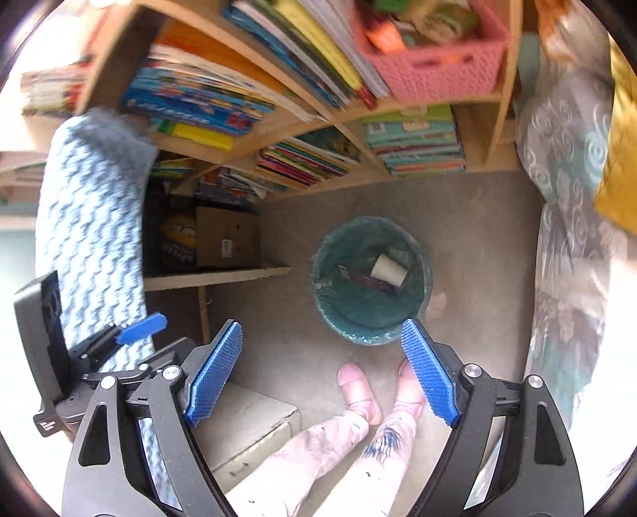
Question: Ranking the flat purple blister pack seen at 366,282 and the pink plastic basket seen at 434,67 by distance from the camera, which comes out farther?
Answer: the flat purple blister pack

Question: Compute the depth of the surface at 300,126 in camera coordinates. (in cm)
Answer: 39.4cm

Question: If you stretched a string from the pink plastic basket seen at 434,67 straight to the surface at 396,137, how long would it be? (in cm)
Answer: 26.2cm

